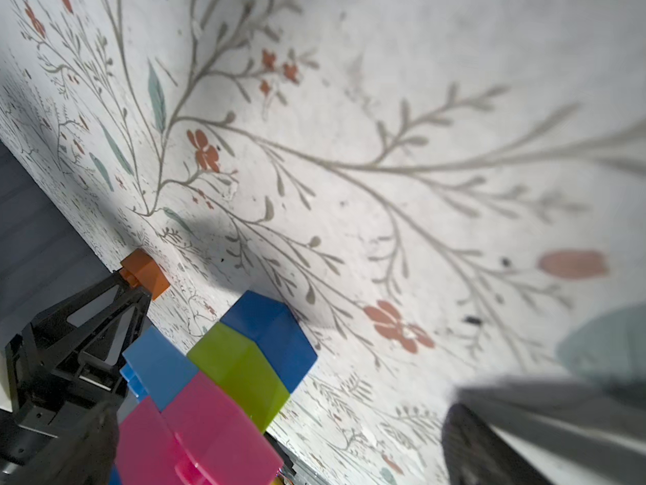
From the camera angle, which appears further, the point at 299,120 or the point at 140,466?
the point at 140,466

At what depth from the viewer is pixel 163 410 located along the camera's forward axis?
0.116 m

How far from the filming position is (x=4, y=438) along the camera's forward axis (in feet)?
0.710

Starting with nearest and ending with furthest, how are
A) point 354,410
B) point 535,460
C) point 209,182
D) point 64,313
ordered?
point 535,460 < point 209,182 < point 354,410 < point 64,313

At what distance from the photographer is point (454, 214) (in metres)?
0.063

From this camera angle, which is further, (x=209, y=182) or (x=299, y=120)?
(x=209, y=182)

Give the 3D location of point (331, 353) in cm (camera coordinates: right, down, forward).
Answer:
(0.3, 4.2, 14.3)

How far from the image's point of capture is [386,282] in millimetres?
88

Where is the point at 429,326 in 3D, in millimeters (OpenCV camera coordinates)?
(25, 19, 89)

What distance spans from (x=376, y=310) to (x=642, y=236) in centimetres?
6.1

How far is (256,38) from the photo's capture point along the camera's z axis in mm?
65

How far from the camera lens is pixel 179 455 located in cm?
10.8

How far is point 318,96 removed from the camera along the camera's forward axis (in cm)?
6.5

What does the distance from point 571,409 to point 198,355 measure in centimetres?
11.9

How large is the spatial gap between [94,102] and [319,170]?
0.423 ft

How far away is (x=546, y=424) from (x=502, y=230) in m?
0.051

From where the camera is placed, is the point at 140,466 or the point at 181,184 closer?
the point at 140,466

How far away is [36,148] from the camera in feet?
1.101

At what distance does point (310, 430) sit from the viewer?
0.269 meters

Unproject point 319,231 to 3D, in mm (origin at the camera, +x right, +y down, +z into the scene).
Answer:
(-2, -3, 93)

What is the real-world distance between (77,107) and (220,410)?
6.18 inches

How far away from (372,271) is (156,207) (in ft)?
0.450

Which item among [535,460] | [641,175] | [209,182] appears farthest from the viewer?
[209,182]
